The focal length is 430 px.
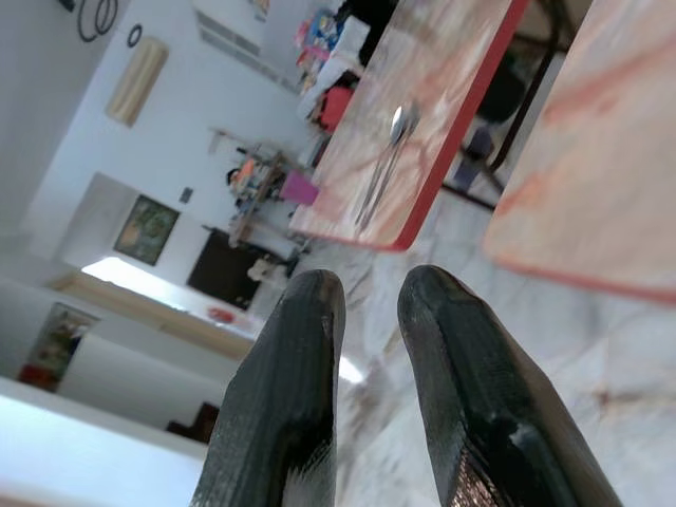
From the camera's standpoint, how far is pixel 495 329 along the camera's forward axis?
0.069 metres

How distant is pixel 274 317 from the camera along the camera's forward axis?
0.074 metres

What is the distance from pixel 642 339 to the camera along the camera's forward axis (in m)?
0.870

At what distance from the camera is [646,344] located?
85.9cm

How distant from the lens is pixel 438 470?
0.240 ft

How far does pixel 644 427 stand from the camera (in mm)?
813

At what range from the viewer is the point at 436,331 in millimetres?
72

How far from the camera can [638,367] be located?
2.810ft
